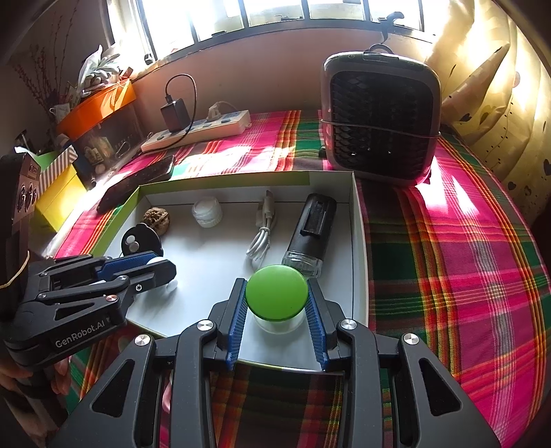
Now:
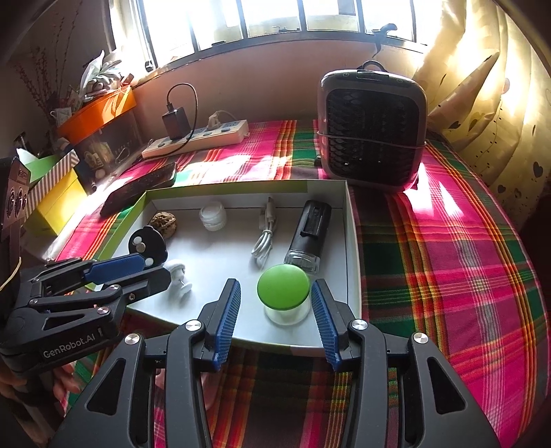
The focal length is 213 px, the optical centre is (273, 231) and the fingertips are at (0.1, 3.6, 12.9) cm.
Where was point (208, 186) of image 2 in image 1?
[203, 179]
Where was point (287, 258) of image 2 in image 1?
[285, 260]
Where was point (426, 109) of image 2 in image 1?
[440, 96]
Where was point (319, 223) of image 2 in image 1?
[322, 220]
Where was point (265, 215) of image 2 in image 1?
[262, 210]
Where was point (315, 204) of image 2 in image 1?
[318, 198]
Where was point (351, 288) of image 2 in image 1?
[357, 295]
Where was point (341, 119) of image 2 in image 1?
[347, 105]
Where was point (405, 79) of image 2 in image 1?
[417, 62]
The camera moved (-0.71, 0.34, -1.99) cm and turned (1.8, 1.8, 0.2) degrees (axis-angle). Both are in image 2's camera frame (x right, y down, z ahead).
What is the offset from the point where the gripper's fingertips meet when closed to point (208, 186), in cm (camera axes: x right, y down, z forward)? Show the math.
Match in image 1: (203, 179)
Lens distortion: too large to triangulate
Depth by eye ≈ 21.5 cm
Right of the camera ≈ -6.9 cm
Down from the camera ≈ -4.7 cm
From the fingertips = (right, down, depth) − fingertips = (-6.9, -4.7, 21.5) − (0.1, 3.6, 12.9) = (-7.0, -8.3, 8.6) cm
If I closed now, would that point be between the fingertips? no
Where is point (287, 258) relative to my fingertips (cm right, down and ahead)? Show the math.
Match in image 1: (285, 260)
Lens distortion: too large to triangulate
Depth by eye ≈ 16.0 cm
Right of the camera = (x − centre x) × depth / focal length = (287 − 273) × 16.0 / 213 = 1.1 cm
Down from the camera = (y − centre y) × depth / focal length = (258 − 231) × 16.0 / 213 = 2.0 cm
From the fingertips = (right, down, depth) − fingertips = (1.1, 2.0, 16.0) − (0.1, 3.6, 12.9) = (1.0, -1.6, 3.1) cm
If I closed now, would that point be between the fingertips? no
